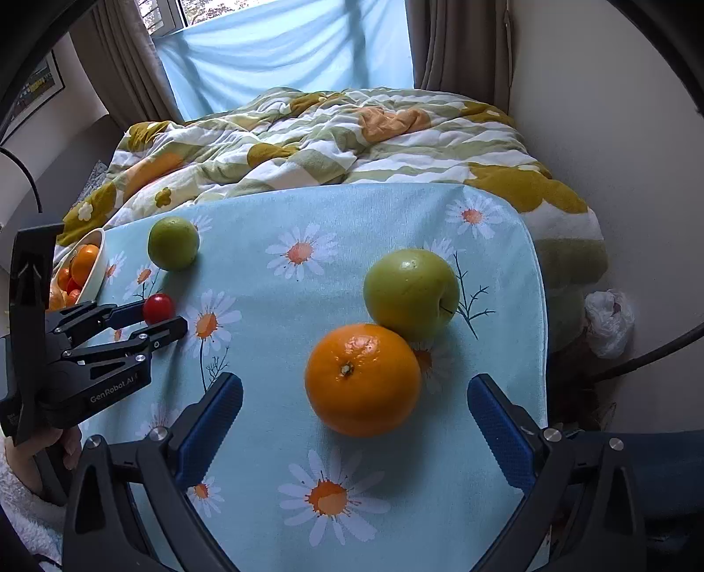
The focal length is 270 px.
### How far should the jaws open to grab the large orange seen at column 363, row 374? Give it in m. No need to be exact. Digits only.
0.05

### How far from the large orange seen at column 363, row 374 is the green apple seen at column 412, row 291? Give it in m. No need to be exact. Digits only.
0.05

